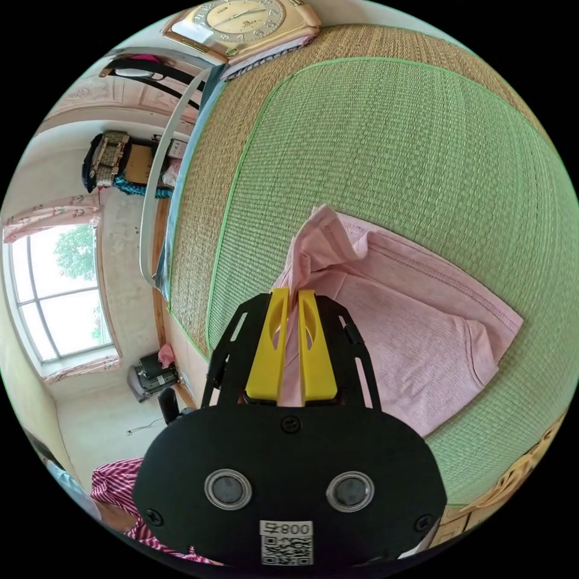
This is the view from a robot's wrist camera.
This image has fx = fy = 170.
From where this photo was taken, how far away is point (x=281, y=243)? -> 9.1 inches
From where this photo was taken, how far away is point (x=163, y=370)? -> 103.7 inches
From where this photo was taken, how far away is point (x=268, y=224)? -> 9.5 inches
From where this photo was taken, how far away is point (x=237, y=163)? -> 10.3 inches
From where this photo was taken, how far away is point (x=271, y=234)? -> 9.5 inches
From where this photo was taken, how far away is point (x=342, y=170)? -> 6.6 inches
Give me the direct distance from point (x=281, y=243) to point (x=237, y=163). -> 8.1 inches
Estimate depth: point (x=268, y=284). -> 9.9 inches
